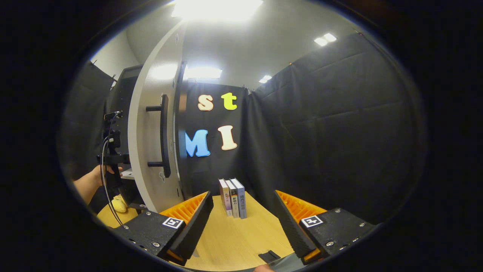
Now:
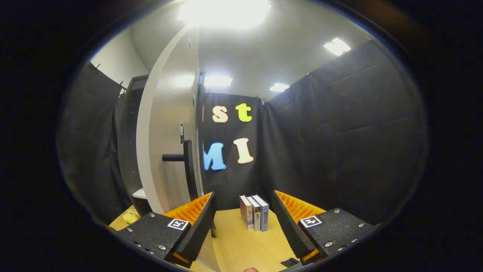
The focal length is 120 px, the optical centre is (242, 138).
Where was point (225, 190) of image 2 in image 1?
[208, 177]
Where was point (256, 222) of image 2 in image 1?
[234, 207]
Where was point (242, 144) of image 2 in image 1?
[226, 132]
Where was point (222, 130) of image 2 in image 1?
[207, 118]
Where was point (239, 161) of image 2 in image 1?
[223, 147]
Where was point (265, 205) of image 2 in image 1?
[241, 188]
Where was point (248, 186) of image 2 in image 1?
[231, 172]
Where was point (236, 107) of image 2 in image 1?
[222, 96]
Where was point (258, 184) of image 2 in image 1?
[241, 170]
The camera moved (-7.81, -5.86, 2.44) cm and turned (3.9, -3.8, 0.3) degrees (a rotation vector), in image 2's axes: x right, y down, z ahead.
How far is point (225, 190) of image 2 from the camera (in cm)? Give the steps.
In image 1: (208, 177)
Lens distortion: too large to triangulate
Depth ~ 96.2 cm
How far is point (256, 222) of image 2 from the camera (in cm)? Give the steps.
In image 1: (234, 207)
Lens distortion: too large to triangulate
Depth ~ 47.5 cm
